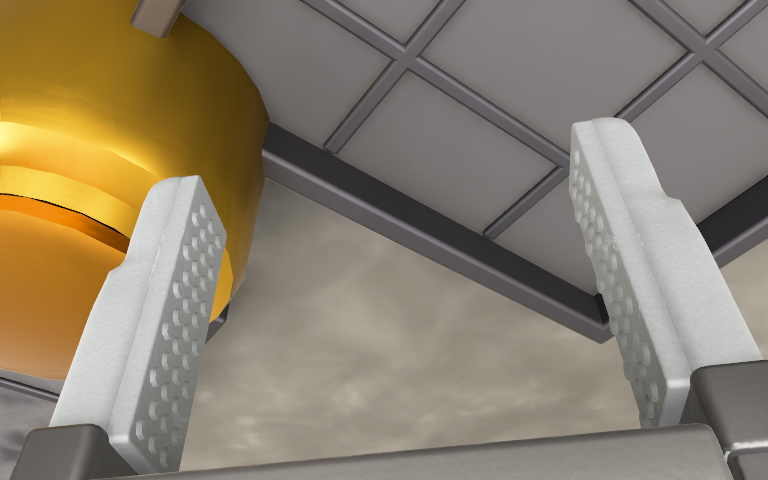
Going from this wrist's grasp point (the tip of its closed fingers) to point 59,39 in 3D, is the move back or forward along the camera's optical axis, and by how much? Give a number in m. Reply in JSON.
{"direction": "forward", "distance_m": 0.039}

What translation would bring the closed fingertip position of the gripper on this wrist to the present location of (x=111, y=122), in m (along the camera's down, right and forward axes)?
(-0.017, -0.065, 0.030)

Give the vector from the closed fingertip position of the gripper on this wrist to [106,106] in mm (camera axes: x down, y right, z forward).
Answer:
(-21, -67, 31)

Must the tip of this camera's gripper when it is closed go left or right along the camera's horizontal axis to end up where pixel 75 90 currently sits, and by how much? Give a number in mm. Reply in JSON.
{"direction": "left", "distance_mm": 74}

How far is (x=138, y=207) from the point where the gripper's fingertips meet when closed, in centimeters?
7.3

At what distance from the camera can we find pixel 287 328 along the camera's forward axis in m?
0.317

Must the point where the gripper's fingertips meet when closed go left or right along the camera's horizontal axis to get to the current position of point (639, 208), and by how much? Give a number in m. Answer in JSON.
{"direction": "right", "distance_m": 0.038}

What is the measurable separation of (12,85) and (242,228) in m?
0.066

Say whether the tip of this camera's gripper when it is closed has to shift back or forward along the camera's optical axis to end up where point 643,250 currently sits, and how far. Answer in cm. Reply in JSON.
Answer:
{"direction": "back", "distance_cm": 3.3}

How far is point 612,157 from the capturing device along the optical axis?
111 millimetres

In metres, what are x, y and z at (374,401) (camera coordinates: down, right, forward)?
(0.087, -0.005, 0.364)

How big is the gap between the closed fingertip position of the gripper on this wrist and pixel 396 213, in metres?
0.106

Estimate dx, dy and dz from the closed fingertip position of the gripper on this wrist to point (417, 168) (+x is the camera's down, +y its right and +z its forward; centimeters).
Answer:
(-1.4, 1.1, 11.1)

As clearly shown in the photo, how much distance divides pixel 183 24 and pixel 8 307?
9.0cm

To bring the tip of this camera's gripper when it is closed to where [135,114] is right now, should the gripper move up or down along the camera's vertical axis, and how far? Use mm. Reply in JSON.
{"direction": "up", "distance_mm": 19}

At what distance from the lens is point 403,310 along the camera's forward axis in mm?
309

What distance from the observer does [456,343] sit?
1.076 feet

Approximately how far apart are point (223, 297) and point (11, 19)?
0.092 m

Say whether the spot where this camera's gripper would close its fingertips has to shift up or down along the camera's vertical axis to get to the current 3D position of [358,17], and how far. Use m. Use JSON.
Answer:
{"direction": "up", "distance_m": 0.054}

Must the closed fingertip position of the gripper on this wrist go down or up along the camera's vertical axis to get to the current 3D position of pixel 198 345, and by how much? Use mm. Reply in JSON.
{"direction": "down", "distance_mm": 29}
